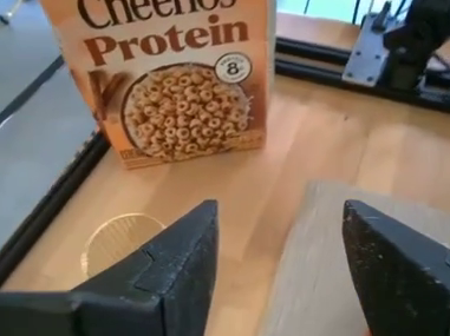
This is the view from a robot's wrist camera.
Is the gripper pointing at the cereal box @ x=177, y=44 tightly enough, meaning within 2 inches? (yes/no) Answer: no
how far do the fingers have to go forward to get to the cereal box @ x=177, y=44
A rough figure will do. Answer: approximately 0.32 meters
